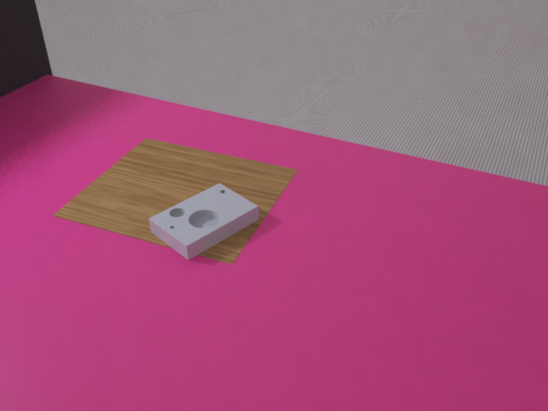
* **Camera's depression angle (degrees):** 35
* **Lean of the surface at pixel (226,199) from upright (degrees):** 90
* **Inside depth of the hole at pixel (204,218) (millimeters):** 12
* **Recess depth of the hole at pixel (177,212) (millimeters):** 8
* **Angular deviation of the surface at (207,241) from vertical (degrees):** 0
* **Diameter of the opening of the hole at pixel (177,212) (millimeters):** 19
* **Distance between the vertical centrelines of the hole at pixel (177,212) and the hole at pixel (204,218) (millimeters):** 37
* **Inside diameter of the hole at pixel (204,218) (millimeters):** 38
